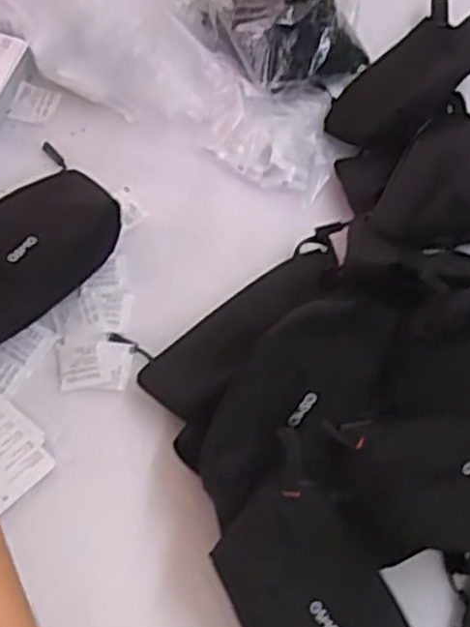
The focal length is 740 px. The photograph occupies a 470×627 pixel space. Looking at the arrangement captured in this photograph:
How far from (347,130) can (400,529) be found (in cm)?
38.2

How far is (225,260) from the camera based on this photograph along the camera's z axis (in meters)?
0.629

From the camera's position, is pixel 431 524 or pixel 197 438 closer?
pixel 431 524

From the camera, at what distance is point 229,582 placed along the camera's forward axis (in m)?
0.466

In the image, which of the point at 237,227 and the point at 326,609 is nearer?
the point at 326,609

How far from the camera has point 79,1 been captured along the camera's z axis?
64.7 centimetres

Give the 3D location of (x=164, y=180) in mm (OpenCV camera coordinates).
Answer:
(-62, -117, 674)

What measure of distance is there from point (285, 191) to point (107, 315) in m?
0.199

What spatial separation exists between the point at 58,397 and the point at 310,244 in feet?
0.812

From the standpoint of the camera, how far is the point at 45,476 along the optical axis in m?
0.543

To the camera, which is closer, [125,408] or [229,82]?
[125,408]

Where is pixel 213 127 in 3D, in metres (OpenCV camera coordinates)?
(-0.019, -0.161, 0.666)

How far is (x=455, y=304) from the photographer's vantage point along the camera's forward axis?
488 millimetres

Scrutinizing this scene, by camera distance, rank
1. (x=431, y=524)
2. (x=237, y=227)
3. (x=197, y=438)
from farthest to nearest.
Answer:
(x=237, y=227)
(x=197, y=438)
(x=431, y=524)

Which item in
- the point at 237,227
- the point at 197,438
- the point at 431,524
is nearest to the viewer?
the point at 431,524

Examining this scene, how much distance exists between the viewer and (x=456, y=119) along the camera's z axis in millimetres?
696

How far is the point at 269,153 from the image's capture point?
0.669 metres

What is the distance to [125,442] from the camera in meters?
0.555

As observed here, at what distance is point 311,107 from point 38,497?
42.0 cm

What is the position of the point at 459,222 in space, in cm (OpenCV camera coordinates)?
(17.9, -7.2, 59.4)

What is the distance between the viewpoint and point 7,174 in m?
0.656

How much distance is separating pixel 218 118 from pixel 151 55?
7.5 centimetres

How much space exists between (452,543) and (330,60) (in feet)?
1.477
